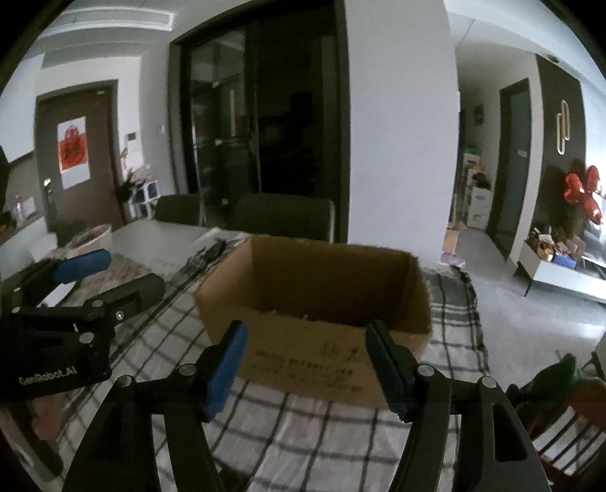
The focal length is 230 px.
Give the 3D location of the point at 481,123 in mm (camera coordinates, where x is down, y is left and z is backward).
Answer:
(-2231, -2831, -2483)

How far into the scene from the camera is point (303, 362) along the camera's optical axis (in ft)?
0.715

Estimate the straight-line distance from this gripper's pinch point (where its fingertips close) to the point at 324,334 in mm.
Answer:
64

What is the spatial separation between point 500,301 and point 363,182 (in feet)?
4.801

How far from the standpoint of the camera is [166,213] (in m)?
0.925

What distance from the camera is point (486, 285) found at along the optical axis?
1580 mm

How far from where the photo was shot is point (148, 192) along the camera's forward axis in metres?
1.790

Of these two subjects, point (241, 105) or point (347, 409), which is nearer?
point (347, 409)

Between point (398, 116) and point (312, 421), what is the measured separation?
1.313m

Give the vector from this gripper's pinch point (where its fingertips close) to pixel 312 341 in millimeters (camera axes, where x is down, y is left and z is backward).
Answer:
(34, -4, -67)

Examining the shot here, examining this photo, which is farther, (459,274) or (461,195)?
(461,195)

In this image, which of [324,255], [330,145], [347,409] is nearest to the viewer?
[347,409]

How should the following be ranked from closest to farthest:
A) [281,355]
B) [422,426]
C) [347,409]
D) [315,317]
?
[422,426] < [281,355] < [347,409] < [315,317]

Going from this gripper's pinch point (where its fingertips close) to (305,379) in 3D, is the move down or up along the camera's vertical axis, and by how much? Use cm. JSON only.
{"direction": "down", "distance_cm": 9.5}

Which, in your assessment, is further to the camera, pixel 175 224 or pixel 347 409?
pixel 175 224

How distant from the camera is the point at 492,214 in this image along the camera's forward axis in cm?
246.5

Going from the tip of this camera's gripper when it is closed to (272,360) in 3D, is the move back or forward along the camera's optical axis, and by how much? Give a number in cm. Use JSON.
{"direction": "forward", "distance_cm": 10.2}

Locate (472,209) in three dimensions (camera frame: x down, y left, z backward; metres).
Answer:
(-0.718, -2.330, -2.641)

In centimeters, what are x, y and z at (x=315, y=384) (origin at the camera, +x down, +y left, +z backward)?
(14.0, -1.0, -23.9)

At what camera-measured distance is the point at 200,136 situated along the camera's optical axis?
1.619m

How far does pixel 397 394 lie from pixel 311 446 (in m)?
0.214

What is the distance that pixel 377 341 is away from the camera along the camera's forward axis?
0.100 m

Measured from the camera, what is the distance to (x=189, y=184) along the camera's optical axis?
1864 mm

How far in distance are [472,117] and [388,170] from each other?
3.460m

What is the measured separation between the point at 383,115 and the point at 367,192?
1.510 feet

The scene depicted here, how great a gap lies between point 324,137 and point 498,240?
2.597m

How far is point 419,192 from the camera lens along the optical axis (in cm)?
115.6
